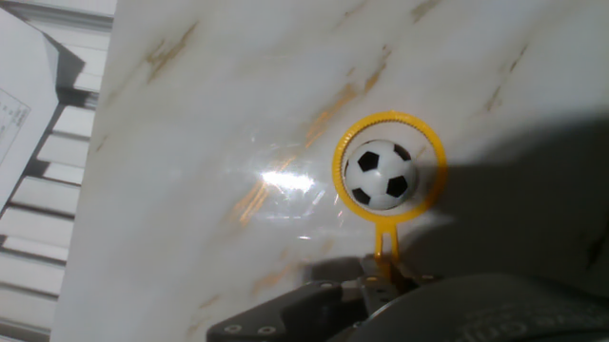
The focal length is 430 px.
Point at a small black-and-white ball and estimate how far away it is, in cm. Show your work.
Location: (379, 169)
Opposite edges: (344, 174), (416, 174)
Size in the image = 416 - 344 = 72 px
Actual size ≈ 3.4 cm
Depth = focal length * actual size / size in the image = 430 * 3.4 / 72 = 20.3 cm
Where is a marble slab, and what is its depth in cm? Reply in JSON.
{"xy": [244, 80], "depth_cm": 24.1}
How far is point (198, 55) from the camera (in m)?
0.244
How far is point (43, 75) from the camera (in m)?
0.248
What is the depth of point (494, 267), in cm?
22.5
